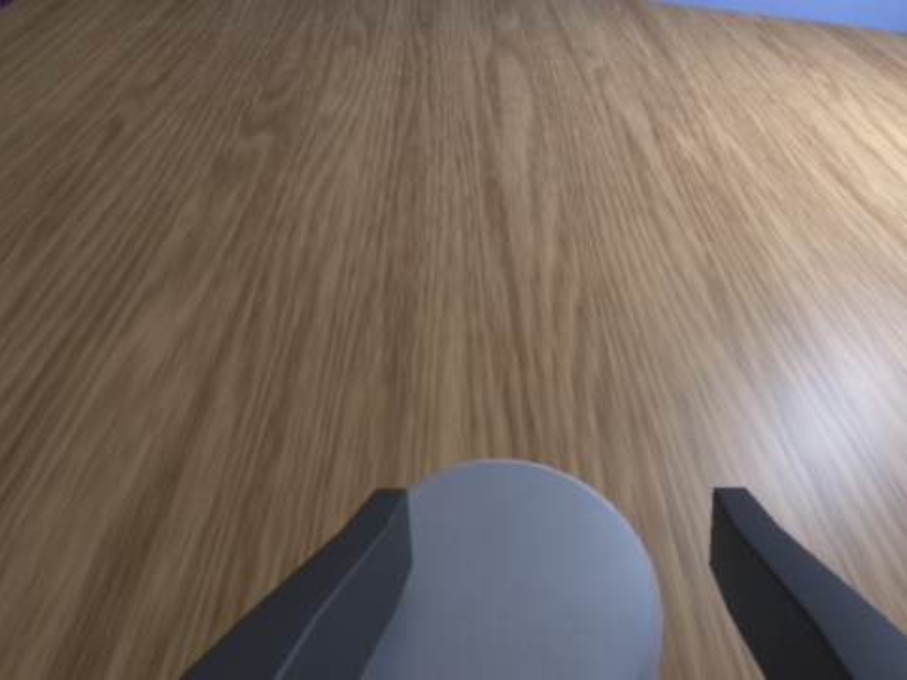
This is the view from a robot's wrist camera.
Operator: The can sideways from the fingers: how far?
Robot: left: 10 millimeters
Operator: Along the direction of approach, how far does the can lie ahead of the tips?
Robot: about 7 millimeters
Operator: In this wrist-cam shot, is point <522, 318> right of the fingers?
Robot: no
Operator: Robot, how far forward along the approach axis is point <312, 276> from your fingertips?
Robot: about 155 millimeters
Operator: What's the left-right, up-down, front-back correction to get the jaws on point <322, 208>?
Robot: left: 127 millimeters, up: 68 millimeters and forward: 206 millimeters
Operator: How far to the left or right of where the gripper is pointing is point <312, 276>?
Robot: left: 116 millimeters
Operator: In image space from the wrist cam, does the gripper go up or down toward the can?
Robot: down
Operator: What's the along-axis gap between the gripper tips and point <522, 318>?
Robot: about 151 millimeters
